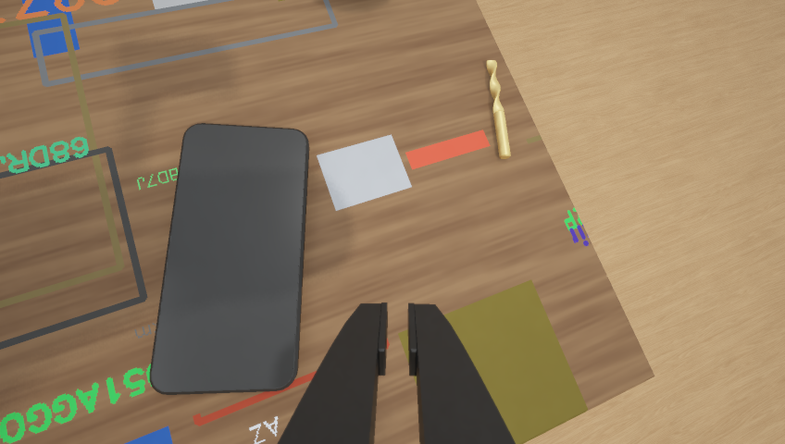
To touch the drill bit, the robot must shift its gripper 6.8 cm right, 4.6 cm up and 16.4 cm forward.
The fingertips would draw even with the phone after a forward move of 7.9 cm.
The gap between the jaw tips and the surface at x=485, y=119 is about 18.3 cm.
